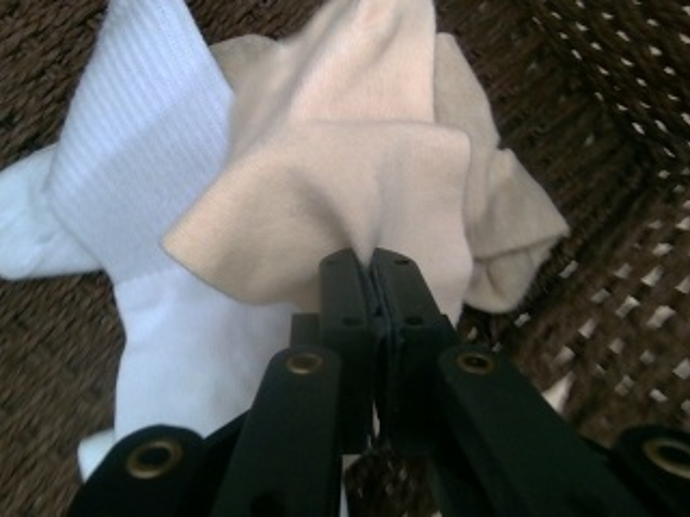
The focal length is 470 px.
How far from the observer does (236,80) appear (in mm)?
150

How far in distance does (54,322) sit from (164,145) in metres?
0.080

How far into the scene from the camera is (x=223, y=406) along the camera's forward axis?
16.2 centimetres

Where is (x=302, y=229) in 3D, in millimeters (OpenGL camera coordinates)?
(-11, 8, -122)

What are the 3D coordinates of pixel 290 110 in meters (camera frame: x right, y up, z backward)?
(-0.014, 0.038, -0.119)

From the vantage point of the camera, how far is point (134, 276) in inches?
6.27

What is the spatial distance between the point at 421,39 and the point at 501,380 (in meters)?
0.109

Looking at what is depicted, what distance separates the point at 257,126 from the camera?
13.0 cm

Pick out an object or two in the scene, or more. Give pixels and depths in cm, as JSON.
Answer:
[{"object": "beige sock", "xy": [348, 184], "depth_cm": 11.8}, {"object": "white sock", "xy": [147, 151], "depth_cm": 14.6}]

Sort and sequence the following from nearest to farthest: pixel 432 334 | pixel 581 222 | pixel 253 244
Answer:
1. pixel 432 334
2. pixel 253 244
3. pixel 581 222

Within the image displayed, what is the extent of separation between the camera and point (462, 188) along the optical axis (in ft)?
0.469

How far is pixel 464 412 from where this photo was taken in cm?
6.3

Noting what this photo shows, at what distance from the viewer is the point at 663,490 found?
5.3 cm

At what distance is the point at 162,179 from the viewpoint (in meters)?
0.149

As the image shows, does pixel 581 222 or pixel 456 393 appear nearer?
pixel 456 393

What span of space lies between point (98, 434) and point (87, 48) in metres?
0.145

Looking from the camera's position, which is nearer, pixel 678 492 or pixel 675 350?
pixel 678 492

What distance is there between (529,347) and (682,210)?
7.8 cm
